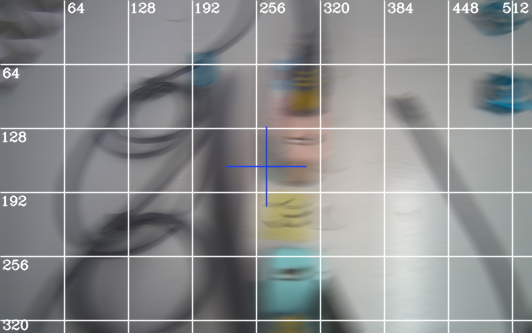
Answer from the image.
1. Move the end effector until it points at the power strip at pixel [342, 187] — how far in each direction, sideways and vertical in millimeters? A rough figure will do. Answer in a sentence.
To face the power strip at pixel [342, 187] head-on, the hand should translate 46 mm to the right and 18 mm up.
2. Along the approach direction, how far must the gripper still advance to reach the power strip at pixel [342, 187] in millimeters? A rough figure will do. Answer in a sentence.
Moving straight along its axis, the tool tip reaches the level of the power strip at pixel [342, 187] after 63 mm.
